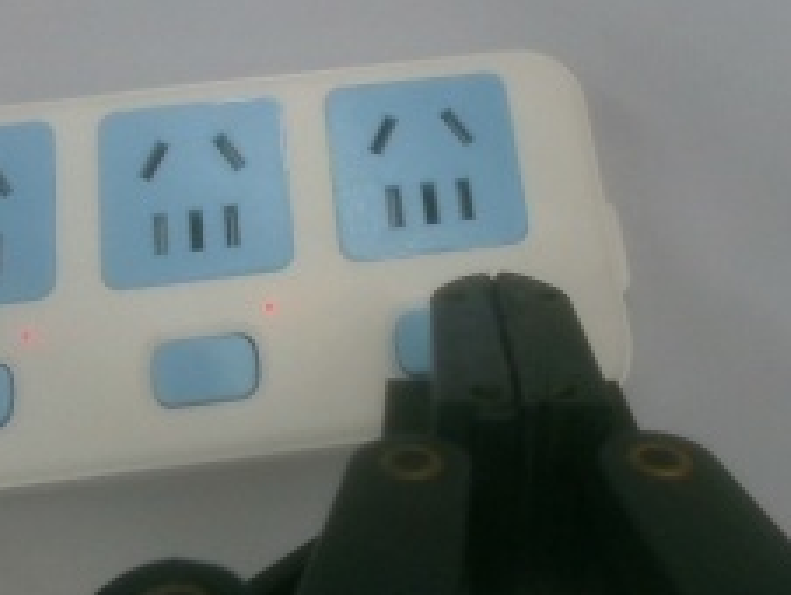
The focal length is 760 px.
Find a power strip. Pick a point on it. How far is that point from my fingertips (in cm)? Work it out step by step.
Where the fingertips would meet: pixel (486, 331), depth ≈ 11.2 cm
Power strip: pixel (64, 292), depth ≈ 13.2 cm
Forward = object depth - fingertip depth = 13.2 - 11.2 = 2.0 cm
Right of the fingertips ≈ -7.2 cm
Down from the fingertips ≈ -0.6 cm
Straight-line distance = √(forward² + right² + down²) = √(2.0² + (-7.2)² + (-0.6)²) = 7.5 cm
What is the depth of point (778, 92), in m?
0.18
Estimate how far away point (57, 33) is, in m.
0.18
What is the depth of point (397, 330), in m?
0.13
